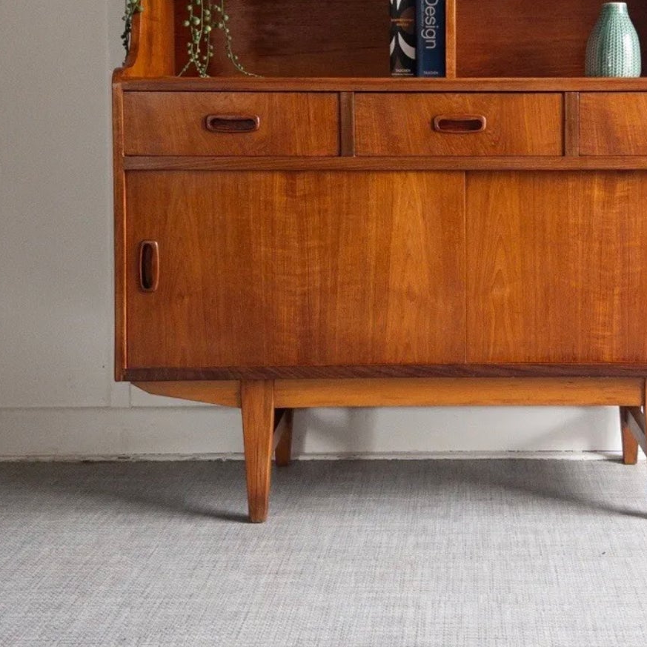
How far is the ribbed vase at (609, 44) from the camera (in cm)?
224.2
